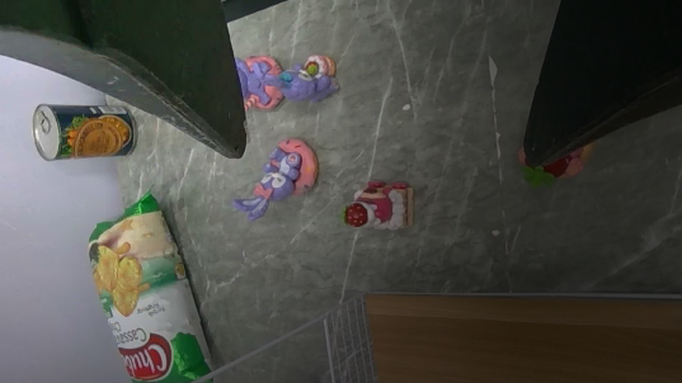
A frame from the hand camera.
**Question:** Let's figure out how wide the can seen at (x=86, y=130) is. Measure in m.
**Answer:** 0.070

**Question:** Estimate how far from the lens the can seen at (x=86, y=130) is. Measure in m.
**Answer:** 0.657

